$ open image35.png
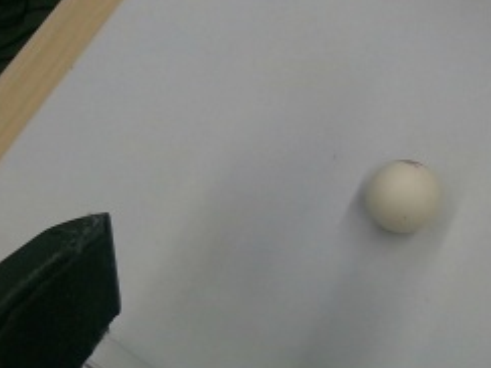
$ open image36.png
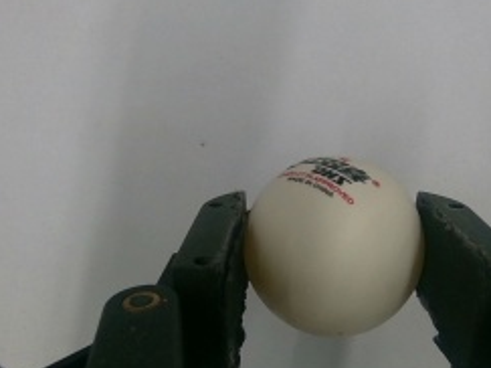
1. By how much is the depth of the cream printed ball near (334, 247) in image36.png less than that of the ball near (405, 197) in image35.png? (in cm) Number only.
16
